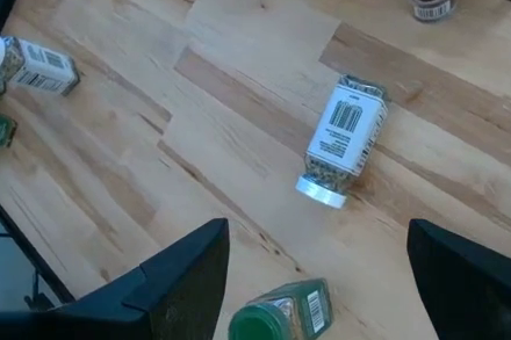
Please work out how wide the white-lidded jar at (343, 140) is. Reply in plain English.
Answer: Just about 4.9 centimetres.
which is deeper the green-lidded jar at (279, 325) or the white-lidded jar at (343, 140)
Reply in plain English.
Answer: It's the white-lidded jar.
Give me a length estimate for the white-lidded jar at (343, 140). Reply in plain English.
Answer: I'd guess 10.5 centimetres.
